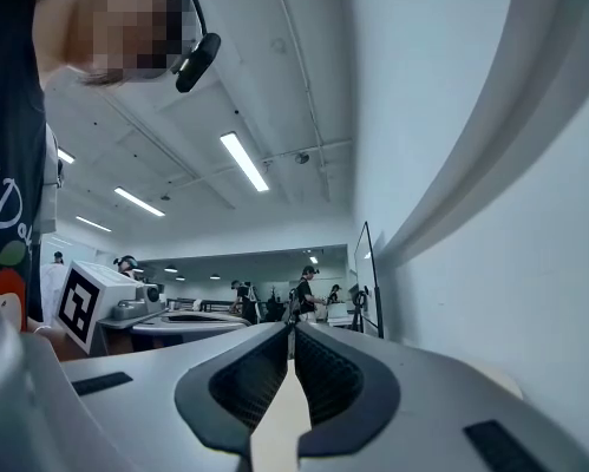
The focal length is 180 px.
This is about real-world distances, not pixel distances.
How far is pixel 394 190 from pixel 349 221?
2.621m

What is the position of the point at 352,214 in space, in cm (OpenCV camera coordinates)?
(116.0, -43.7, 346.5)

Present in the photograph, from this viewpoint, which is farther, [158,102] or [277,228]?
[277,228]

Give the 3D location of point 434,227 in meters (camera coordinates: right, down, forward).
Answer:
(0.804, -0.049, 0.868)

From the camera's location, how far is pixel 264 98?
1.839 meters

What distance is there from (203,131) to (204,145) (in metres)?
0.301

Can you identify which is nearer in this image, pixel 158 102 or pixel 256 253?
pixel 158 102

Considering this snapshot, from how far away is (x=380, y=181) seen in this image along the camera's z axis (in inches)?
53.10

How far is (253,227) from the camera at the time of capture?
160.64 inches

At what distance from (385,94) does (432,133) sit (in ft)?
1.885

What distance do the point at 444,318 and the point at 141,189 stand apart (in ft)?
18.369

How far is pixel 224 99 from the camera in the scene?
187.5 centimetres

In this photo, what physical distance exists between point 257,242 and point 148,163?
2.852 meters

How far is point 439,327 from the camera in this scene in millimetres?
814

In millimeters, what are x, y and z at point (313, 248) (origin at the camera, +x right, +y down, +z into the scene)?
(392, 260, 3682)

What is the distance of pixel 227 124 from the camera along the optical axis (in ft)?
7.380

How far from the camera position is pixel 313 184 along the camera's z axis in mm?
3494

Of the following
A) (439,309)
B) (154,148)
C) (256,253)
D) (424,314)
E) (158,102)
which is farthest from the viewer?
(256,253)

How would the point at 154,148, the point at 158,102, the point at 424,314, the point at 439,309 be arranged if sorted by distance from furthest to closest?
1. the point at 154,148
2. the point at 158,102
3. the point at 424,314
4. the point at 439,309

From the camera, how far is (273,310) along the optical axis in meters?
4.776

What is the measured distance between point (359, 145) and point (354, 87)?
25.23 inches

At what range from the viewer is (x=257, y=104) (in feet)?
6.246

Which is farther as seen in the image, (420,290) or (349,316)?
(349,316)
